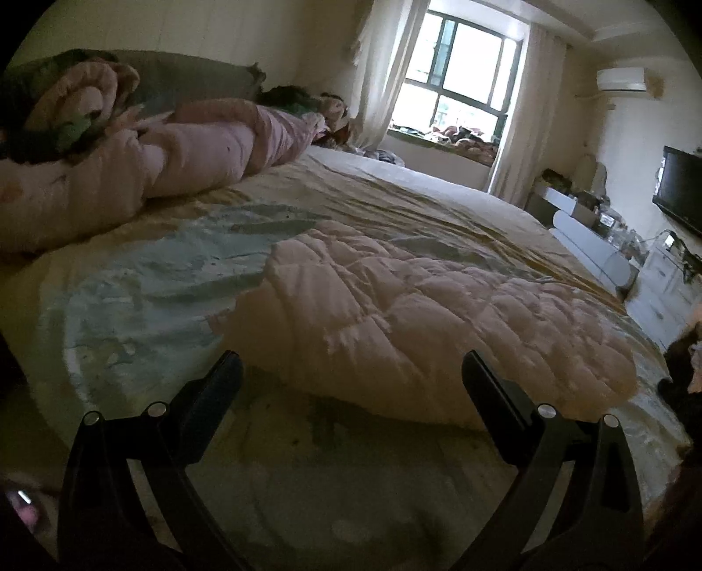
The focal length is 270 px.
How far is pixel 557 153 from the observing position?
2.121 metres

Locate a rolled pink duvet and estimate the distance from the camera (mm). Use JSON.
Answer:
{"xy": [184, 154], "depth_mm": 551}

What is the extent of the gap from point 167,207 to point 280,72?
2448mm

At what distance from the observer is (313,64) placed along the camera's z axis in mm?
2241

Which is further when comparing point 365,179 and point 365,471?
point 365,179

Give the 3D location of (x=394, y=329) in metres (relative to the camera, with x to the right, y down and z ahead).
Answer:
(0.037, 0.041, 0.224)

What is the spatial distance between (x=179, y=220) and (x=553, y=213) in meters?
2.965

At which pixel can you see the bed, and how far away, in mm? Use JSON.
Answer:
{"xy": [145, 285], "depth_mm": 324}

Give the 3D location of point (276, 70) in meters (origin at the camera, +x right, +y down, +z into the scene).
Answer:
(-0.738, -2.060, 2.003)

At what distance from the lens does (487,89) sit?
98.78 inches

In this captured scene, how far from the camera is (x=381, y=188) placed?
103.1 cm

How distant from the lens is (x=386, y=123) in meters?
2.344

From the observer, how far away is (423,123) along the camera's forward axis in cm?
287.7

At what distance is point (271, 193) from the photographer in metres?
0.764

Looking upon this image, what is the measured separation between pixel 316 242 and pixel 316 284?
84 mm

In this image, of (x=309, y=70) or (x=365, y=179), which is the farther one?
(x=309, y=70)

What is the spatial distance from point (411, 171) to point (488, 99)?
2.348 meters

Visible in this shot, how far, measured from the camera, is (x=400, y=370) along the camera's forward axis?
203 mm

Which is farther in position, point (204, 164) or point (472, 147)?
point (472, 147)
